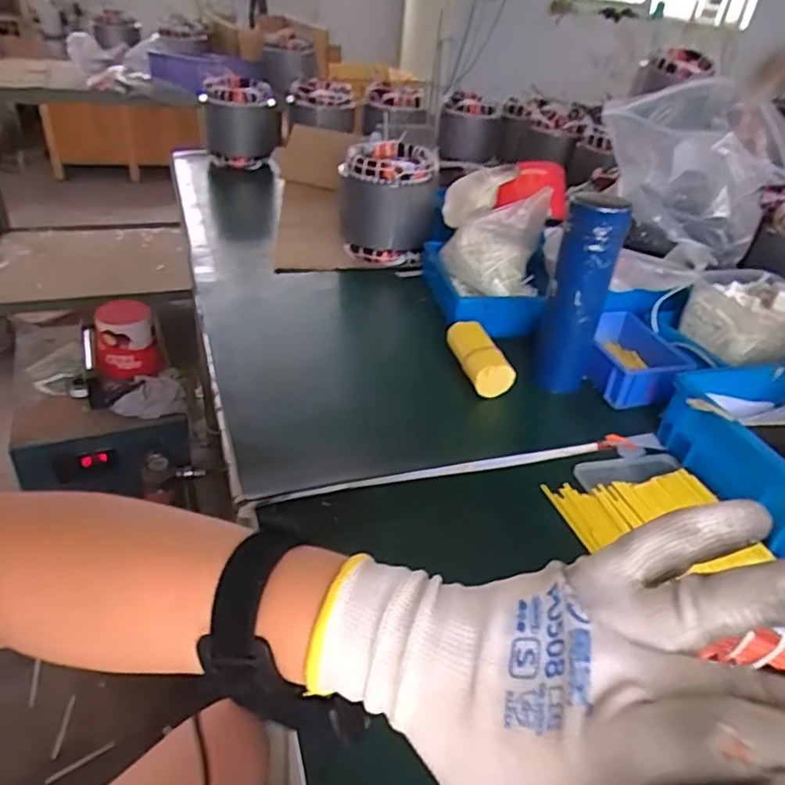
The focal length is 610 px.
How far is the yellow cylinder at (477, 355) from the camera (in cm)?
72.9
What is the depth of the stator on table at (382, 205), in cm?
100.7
